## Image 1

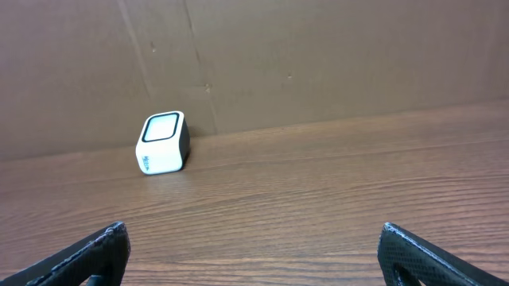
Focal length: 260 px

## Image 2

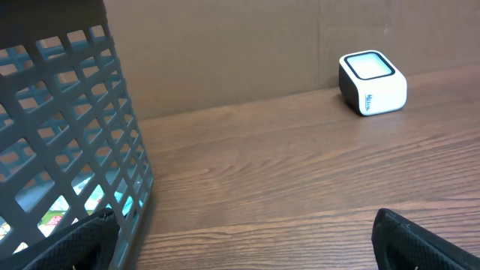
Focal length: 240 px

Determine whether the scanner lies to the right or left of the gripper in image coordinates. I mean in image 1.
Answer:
Left
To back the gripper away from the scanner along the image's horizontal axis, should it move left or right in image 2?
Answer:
Left
